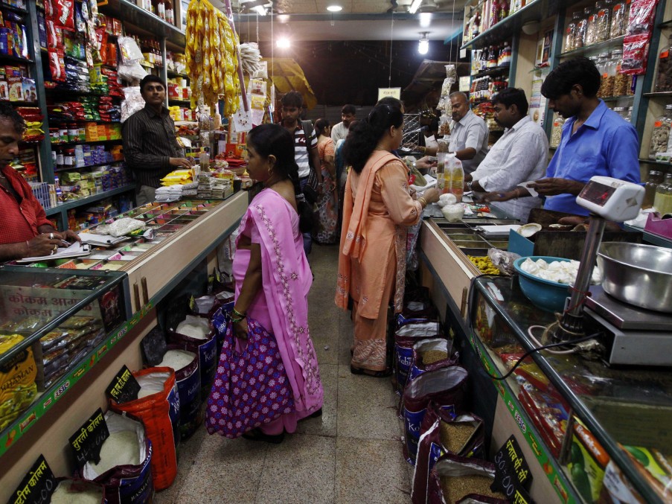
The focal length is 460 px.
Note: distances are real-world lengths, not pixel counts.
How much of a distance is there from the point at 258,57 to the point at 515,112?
8.27 ft

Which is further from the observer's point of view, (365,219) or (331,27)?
(331,27)

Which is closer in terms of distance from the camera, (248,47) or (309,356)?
(309,356)

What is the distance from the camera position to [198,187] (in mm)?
3718

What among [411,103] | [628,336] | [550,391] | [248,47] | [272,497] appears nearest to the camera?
[628,336]

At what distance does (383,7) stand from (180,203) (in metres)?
6.81

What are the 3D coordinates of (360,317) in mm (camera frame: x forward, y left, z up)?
(3013, -154, -427)

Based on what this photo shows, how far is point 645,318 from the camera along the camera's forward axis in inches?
44.4

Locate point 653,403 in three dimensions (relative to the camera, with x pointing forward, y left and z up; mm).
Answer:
(1041, -680, -327)

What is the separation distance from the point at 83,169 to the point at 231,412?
3.74 metres

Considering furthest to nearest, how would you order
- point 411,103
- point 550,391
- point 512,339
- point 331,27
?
point 411,103
point 331,27
point 512,339
point 550,391

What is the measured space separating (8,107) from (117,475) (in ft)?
5.57

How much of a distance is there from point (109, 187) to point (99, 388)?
3.55 metres

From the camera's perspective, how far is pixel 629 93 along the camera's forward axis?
10.5ft

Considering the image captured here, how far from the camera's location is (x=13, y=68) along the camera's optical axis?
3412 millimetres

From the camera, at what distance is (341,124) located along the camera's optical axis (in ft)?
22.5

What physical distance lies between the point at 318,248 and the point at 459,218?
3.63 metres

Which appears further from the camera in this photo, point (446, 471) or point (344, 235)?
point (344, 235)

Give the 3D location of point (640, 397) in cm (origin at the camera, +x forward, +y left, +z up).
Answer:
(106, -67, -32)

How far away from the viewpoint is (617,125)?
2.44 m

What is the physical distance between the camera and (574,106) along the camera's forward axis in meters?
2.56

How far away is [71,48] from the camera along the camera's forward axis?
4072 millimetres

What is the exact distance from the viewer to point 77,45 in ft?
13.6
